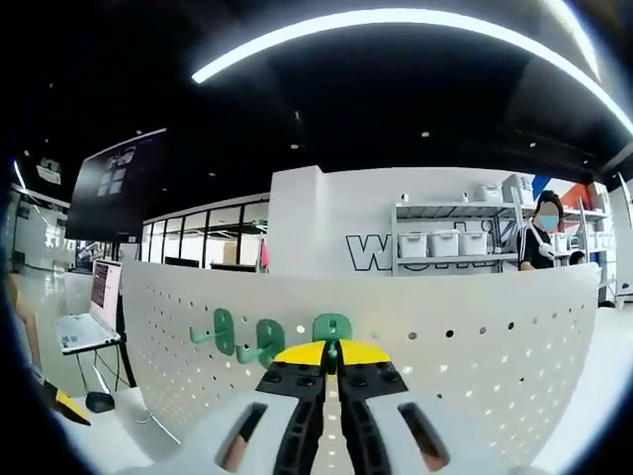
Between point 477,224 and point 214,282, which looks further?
point 477,224

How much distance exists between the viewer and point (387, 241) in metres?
2.54

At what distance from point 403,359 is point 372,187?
9.095 feet

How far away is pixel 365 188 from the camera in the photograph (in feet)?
8.98

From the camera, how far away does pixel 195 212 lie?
4288mm

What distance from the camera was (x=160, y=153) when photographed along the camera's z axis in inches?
90.82

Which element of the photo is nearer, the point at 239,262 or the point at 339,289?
the point at 339,289

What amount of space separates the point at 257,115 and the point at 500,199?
299.0 centimetres

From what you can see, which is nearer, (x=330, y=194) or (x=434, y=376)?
(x=434, y=376)

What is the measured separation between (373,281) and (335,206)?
2.75m

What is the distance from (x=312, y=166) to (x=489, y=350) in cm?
299.1

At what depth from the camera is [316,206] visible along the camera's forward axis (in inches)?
106.75

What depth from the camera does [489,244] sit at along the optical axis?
7.128ft

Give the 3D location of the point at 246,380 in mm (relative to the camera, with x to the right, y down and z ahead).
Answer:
(-74, 124, 149)

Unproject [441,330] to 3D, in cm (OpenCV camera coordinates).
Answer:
(7.4, 5.7, 11.4)

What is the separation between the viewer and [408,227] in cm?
249.0

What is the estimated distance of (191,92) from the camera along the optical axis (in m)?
1.48

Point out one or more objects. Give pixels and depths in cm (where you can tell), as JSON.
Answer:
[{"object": "laptop", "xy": [79, 331]}, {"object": "plate", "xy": [475, 346], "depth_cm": 10.4}, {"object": "person", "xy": [542, 242]}]
